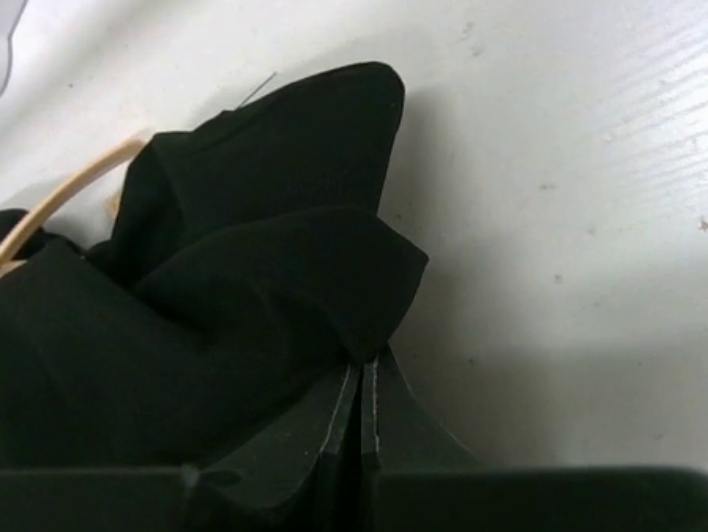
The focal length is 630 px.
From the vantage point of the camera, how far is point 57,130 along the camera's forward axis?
36.4cm

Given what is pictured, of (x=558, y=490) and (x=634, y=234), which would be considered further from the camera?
(x=634, y=234)

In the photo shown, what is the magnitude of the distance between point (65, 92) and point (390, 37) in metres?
0.22

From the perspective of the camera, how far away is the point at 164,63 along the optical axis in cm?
30.2

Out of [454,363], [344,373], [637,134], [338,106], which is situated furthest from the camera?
[454,363]

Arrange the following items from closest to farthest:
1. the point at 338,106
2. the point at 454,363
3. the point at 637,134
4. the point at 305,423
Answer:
the point at 305,423, the point at 637,134, the point at 338,106, the point at 454,363

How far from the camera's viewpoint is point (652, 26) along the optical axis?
0.567 feet

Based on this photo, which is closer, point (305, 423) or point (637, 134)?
point (305, 423)

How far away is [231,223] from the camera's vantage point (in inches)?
8.28

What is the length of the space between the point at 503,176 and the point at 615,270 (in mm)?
47

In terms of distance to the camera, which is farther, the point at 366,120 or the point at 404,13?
the point at 404,13

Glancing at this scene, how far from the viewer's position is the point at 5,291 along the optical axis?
26.6 centimetres

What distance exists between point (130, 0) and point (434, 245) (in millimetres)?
205

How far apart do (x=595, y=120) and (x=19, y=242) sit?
0.27 m

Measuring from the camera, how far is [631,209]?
0.594ft

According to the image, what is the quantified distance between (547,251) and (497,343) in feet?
0.12

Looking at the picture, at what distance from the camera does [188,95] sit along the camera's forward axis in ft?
0.96

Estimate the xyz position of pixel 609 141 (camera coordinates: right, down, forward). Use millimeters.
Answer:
(77, -37, 183)

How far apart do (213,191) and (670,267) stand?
148 millimetres

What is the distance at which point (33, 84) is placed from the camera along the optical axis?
373 mm

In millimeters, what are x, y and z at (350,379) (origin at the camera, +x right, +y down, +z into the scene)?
(0, 21, 118)

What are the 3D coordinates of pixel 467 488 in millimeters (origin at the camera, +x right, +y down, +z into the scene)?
(6, 12, 33)

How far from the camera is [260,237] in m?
0.18
